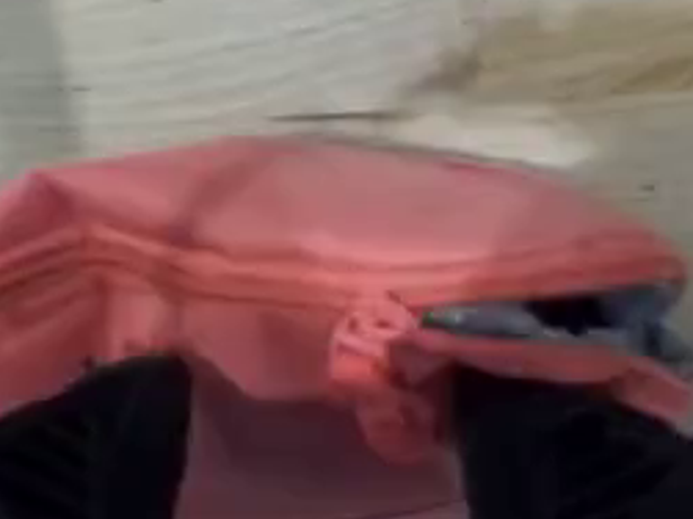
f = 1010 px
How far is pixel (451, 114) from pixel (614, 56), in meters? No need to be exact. Around 0.04 m.
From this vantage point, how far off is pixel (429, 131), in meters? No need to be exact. Around 0.26 m.
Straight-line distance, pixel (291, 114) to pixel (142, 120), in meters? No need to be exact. Around 0.04 m.
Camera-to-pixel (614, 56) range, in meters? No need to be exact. Around 0.25 m.
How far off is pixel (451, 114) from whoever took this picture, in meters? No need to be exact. Around 0.26 m.
